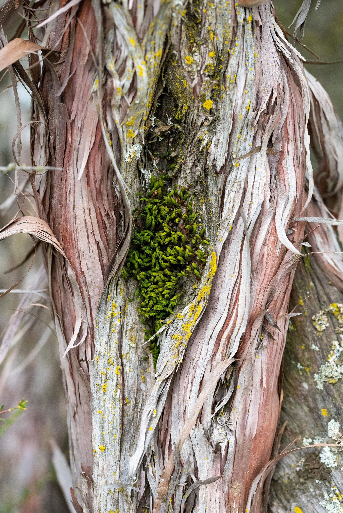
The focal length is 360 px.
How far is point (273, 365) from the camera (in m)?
0.17
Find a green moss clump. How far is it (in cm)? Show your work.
Position in the image: (163, 252)
Endpoints: (154, 363), (165, 175)
Span in pixels = √((165 - 154)² + (363 - 175)²) = 188 px
True span ≈ 8.5 cm
Depth = focal length · true span / span in pixels = 360 · 8.5 / 188 = 16.3 cm
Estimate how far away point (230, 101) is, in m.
0.15
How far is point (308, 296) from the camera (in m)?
0.19
